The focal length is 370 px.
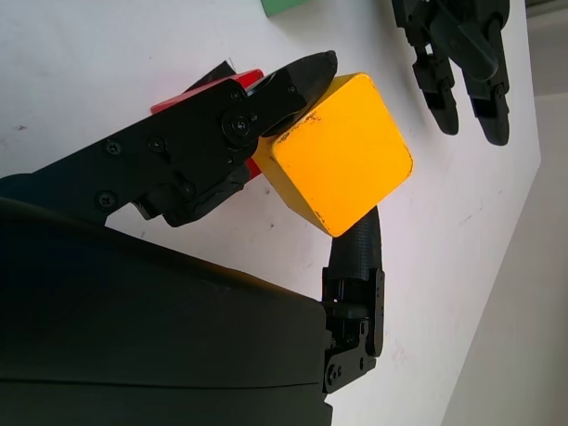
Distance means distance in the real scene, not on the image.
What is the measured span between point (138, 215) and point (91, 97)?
6.4 cm

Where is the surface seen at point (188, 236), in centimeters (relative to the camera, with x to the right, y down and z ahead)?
(-5.8, 1.4, 22.4)

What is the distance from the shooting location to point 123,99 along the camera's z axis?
0.190 metres

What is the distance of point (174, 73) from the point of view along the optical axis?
20.8 cm

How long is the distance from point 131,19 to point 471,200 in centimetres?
52.0

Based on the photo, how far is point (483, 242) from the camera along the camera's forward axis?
607 millimetres

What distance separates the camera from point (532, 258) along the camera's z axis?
0.824m

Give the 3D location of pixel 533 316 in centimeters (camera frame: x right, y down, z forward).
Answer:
(54.4, 22.5, 77.3)

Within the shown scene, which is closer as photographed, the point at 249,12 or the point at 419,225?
the point at 249,12

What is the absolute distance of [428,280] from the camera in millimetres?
472

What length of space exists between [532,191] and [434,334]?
61.0cm

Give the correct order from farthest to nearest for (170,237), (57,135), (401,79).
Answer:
1. (401,79)
2. (170,237)
3. (57,135)

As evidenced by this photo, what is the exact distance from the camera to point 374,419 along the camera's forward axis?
40.4 centimetres

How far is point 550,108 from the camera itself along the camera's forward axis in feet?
3.331

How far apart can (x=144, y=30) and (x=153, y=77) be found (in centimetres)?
2.4

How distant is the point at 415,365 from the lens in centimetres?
46.7

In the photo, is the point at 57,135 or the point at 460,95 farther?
the point at 460,95

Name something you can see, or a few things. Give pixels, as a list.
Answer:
- yellow block (341,152)
- red block (246,79)
